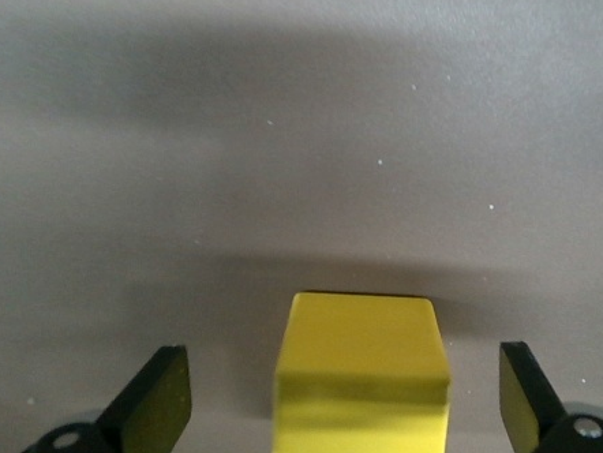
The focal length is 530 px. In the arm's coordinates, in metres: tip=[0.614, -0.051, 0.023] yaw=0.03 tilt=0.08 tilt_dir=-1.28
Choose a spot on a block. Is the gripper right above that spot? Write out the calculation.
Block: at (364, 385)
Going straight down, the gripper lands at: (345, 355)
Error right in the image ≈ 0.006 m
Error up in the image ≈ 0.002 m
Image right, in the arm's axes = (cos(yaw), sin(yaw)) = (cos(0.03), sin(0.03)) = (1.000, 0.030)
Image up, in the arm's axes = (-sin(yaw), cos(yaw)) = (-0.030, 1.000)
Move = error right * image right + error up * image up = 0.006 * (1.000, 0.030) + 0.002 * (-0.030, 1.000) = (0.006, 0.002) m
Goal = tip + move = (0.614, -0.051) + (0.006, 0.002) = (0.620, -0.049) m
Length of the move = sqrt(0.006^2 + 0.002^2) = 0.006 m
Lined up (within 0.02 m)? 0.006 < 0.02, so yes
